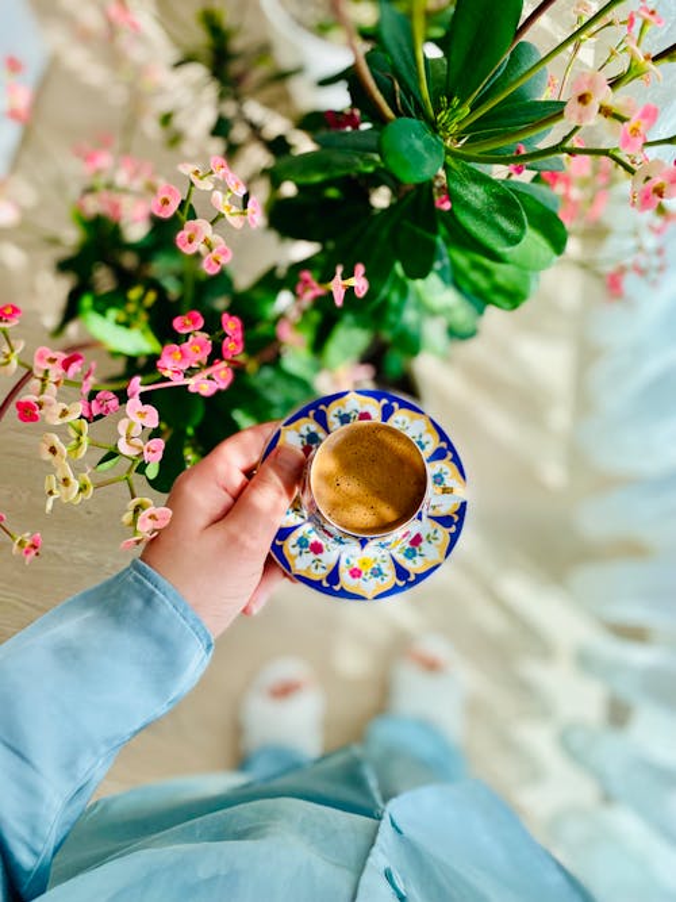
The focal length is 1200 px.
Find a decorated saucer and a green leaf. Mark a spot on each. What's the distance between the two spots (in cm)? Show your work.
Decorated saucer: at (372, 555), depth: about 69.2 cm
Green leaf: at (322, 167), depth: about 69.5 cm
Difference across the image: about 22.6 cm
Depth difference = 69.5 - 69.2 = 0.3 cm
Distance = sqrt(difference across the image^2 + depth difference^2) = sqrt(22.6^2 + 0.3^2) = 22.6 cm
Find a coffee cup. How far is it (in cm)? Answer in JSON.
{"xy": [365, 482], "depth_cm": 68.6}
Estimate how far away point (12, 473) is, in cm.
64.8
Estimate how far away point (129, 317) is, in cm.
79.7
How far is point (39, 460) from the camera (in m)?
0.645
